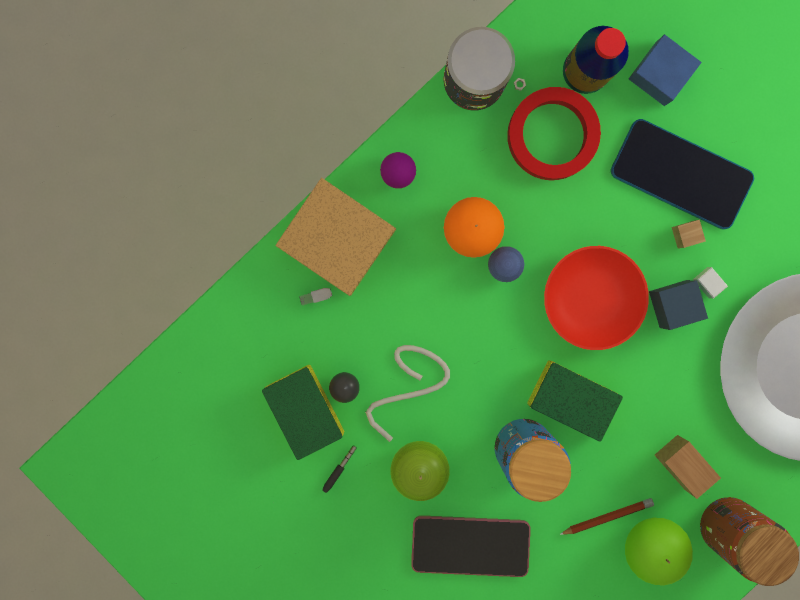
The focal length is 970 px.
- Give me the depth of the cube at (678, 304). Report lengths in mm.
- 1130 mm
- How far back from the lens is point (379, 430)? Report lengths in mm.
- 1174 mm
- Depth reading at point (294, 323)? Report lengths in mm.
- 1178 mm
- Distance of the pencil at (609, 516) relative to the cube at (678, 304)? Report lengths in mm.
- 269 mm
- distance from point (520, 163) to the box at (335, 237)? Report lengths in mm.
- 236 mm
- Of point (445, 53) and the box at (335, 237), which sits deeper in the scene?
- point (445, 53)
